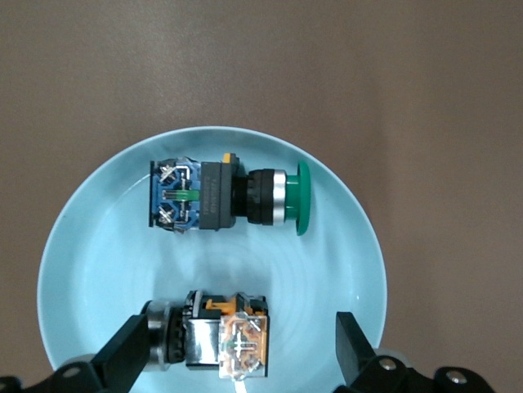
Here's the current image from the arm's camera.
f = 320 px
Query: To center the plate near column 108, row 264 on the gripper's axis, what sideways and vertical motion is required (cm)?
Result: 7.9 centimetres left / 2.4 centimetres up
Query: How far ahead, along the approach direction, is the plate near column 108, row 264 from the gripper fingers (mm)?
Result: about 18 millimetres
